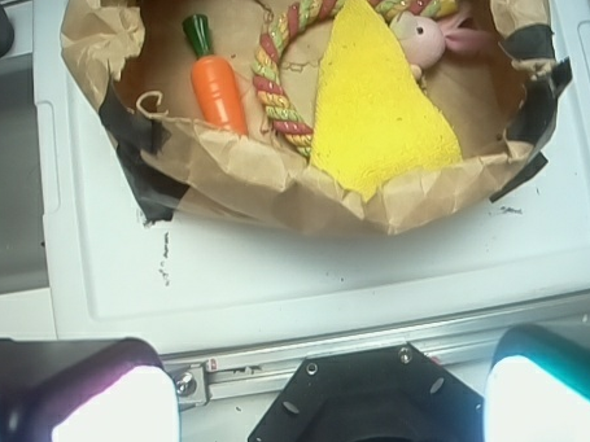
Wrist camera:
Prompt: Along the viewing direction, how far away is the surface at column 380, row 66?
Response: 26.3cm.

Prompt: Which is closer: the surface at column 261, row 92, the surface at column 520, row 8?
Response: The surface at column 520, row 8.

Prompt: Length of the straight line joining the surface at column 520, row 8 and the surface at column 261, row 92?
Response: 16.0cm.

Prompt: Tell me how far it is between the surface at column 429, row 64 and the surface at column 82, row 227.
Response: 26.4cm.

